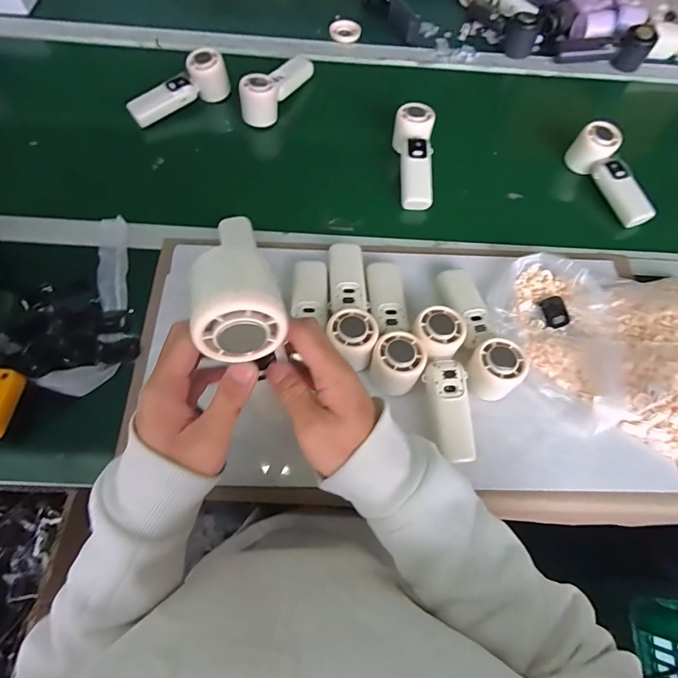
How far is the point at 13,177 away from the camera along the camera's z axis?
0.690 metres

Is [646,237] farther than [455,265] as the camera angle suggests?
Yes

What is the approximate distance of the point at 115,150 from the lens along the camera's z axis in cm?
71.1

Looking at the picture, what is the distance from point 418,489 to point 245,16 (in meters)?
0.903

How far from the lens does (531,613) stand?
277 mm

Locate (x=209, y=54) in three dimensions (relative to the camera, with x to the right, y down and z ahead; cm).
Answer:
(-20.2, -44.3, 62.8)

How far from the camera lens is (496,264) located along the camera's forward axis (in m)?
0.527

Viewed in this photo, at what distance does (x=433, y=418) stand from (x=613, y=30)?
0.806 metres

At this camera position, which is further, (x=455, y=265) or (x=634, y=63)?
(x=634, y=63)

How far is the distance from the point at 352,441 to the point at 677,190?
0.942 meters

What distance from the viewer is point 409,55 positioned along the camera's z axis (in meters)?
0.734

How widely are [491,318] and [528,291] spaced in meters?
0.088

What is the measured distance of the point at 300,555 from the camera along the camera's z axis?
0.361m

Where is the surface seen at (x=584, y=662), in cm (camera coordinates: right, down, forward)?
(16.4, 21.6, 26.9)

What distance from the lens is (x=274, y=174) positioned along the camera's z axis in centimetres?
68.9

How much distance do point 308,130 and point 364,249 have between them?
298 millimetres

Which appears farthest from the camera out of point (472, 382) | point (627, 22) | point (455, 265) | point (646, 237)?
point (646, 237)

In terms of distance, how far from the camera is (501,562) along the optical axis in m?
0.292

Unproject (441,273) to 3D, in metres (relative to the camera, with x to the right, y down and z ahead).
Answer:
(0.131, -0.084, 0.515)

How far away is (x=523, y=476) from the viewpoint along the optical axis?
17.14 inches

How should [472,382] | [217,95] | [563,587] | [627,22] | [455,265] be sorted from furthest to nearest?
[627,22]
[217,95]
[455,265]
[472,382]
[563,587]

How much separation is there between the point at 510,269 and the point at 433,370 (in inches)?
7.69

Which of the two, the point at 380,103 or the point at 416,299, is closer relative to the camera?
the point at 416,299
